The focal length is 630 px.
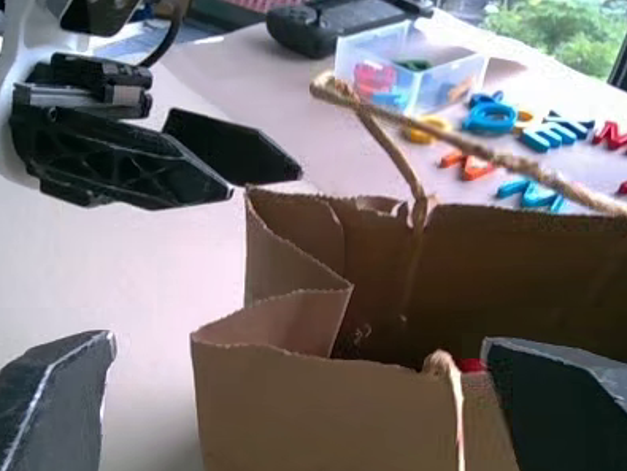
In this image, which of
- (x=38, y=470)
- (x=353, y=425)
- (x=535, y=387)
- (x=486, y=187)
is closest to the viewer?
(x=38, y=470)

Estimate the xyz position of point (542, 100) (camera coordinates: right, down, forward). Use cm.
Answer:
(22.7, -13.4, 66.1)

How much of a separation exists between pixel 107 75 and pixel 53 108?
0.107 ft

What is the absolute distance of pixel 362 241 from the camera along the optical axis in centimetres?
25.3

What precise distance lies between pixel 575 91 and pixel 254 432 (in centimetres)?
60.1

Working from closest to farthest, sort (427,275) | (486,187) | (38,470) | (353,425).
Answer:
(38,470) → (353,425) → (427,275) → (486,187)

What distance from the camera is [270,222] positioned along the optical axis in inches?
9.72

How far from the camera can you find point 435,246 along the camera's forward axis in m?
0.26

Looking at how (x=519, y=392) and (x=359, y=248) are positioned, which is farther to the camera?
(x=359, y=248)

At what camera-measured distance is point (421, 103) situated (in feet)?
2.02

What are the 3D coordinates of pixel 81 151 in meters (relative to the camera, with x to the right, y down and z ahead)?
(-0.091, -0.033, 0.242)

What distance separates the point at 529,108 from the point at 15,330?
51.7cm

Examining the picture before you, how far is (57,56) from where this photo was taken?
266mm

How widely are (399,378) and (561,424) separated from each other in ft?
0.31

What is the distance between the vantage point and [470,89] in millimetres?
660

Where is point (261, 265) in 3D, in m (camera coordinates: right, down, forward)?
(-0.020, 0.012, 0.234)

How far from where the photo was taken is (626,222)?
250 mm

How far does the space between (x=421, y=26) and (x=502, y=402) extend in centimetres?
69.0

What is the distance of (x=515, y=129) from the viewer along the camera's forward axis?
0.61 m

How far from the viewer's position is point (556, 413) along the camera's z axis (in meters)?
0.09

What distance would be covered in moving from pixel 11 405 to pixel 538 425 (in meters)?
0.07

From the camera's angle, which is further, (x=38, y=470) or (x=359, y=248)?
(x=359, y=248)

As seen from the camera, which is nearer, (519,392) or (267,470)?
(519,392)
